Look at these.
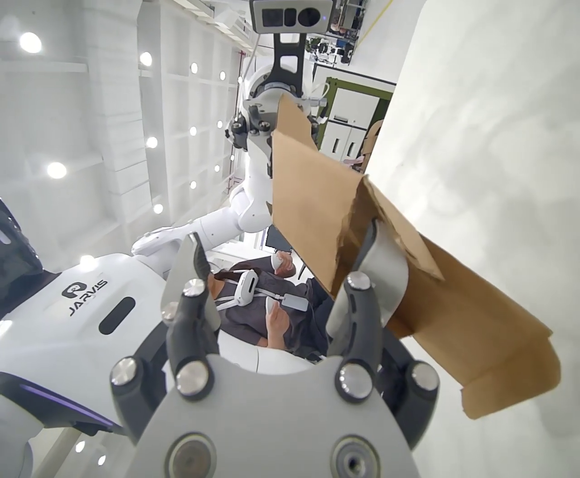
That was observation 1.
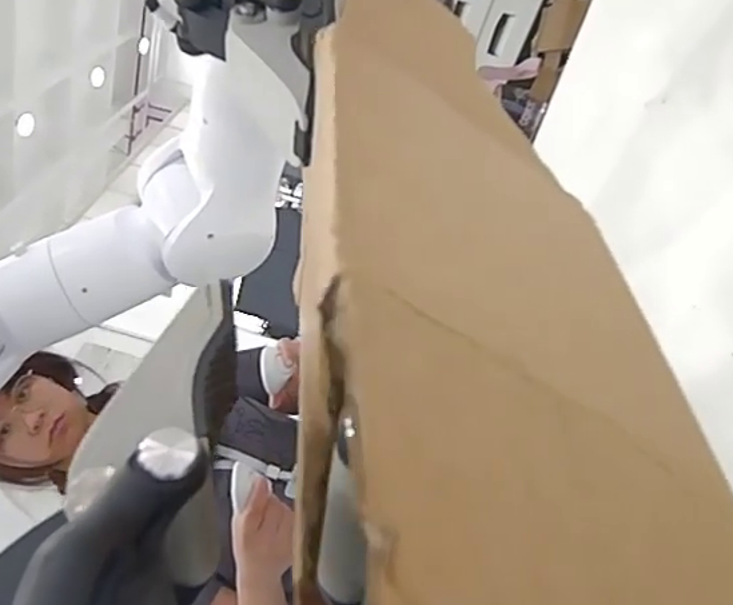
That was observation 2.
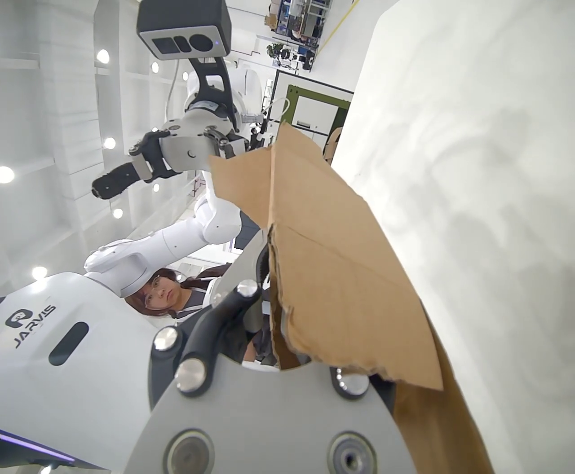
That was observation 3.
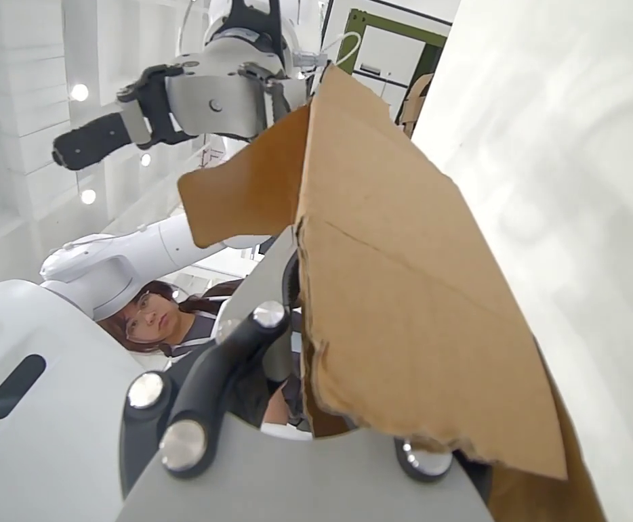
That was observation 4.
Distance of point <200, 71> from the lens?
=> 180 millimetres
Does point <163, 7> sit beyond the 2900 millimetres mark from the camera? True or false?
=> true
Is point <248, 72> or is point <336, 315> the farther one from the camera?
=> point <248, 72>
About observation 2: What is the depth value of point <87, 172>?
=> 6721 millimetres
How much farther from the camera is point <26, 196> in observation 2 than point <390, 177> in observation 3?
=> 5605 millimetres
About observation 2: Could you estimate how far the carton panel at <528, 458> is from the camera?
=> 81 millimetres
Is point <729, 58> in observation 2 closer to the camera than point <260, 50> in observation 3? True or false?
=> true
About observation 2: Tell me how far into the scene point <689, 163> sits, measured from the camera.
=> 392 millimetres
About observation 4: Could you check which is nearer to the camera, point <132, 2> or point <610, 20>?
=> point <610, 20>
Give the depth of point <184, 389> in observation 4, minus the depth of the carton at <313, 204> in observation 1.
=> -53 millimetres
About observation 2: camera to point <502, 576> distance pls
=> 70 millimetres
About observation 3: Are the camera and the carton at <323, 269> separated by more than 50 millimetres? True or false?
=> true
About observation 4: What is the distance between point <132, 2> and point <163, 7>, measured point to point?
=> 758 millimetres
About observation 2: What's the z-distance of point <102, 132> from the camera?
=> 6842 millimetres
